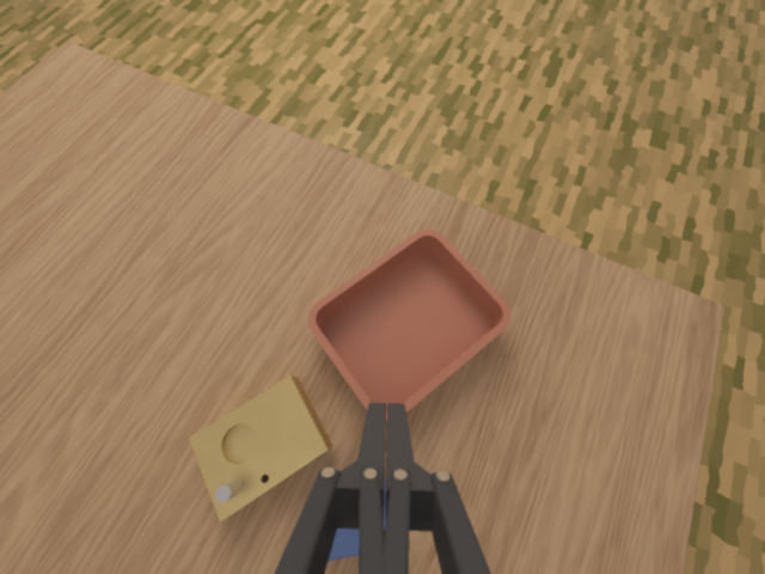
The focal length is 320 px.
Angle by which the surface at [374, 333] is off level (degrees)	0
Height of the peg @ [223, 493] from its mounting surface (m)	0.022
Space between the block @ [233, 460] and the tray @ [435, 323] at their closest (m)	0.041
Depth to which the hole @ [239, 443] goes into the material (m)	0.006
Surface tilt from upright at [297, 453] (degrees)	90
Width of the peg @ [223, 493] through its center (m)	0.013
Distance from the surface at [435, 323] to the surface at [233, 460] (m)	0.240
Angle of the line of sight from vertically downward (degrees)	20
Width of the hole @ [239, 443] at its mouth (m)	0.033
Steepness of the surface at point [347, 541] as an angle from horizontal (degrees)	0
